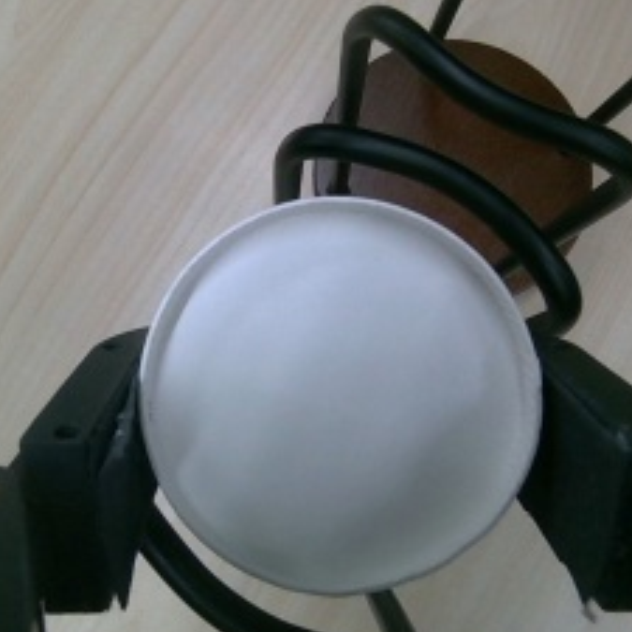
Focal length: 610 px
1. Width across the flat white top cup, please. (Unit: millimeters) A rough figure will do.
roughly 54 millimetres
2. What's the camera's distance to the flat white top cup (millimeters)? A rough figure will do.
83 millimetres or so.
